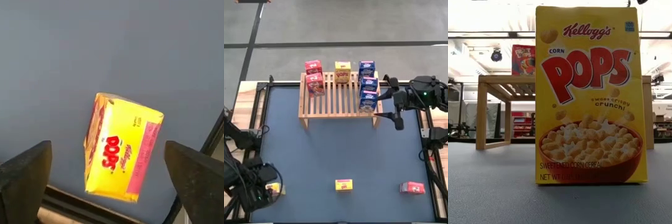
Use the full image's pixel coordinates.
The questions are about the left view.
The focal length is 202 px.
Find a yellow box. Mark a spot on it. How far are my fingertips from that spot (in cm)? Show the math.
Where the fingertips would meet: pixel (109, 149), depth ≈ 11.0 cm
Yellow box: pixel (120, 149), depth ≈ 13.9 cm
Ahead = object depth − fingertip depth = 13.9 − 11.0 = 2.9 cm
Right of the fingertips ≈ 1.0 cm
Down from the fingertips ≈ 0.6 cm
Total distance = √(ahead² + right² + down²) = √(2.9² + 1.0² + 0.6²) = 3.1 cm
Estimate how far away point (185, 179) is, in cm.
8.7
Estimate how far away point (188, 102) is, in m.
0.269
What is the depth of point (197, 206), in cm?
8.0
